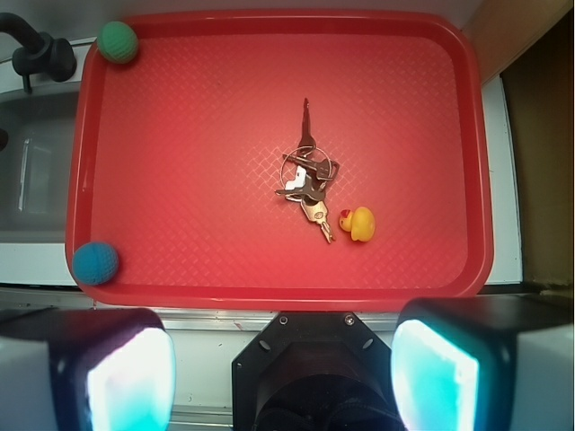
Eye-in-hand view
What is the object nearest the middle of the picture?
A bunch of keys on a ring
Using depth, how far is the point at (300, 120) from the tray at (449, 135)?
About 16.4 cm
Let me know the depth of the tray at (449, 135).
About 31.5 cm
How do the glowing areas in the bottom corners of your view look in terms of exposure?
Bright and overexposed
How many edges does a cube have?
A cube has twelve edges.
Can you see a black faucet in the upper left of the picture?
Yes, there is one
